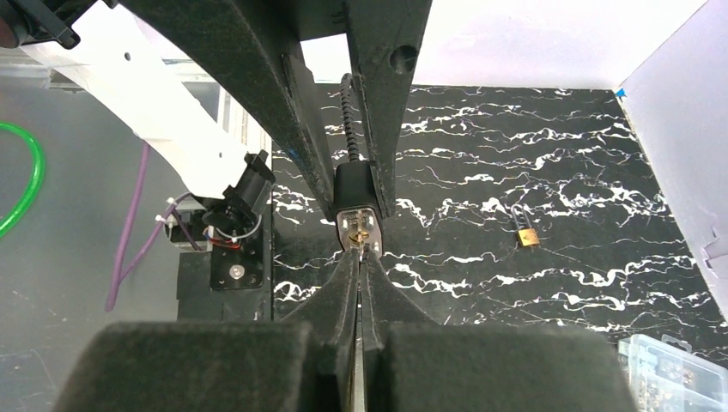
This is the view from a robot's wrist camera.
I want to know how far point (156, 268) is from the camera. 50.1 cm
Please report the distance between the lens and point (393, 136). 12.7 cm
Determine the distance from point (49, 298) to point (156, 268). 12.7 cm
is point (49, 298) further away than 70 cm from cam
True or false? False
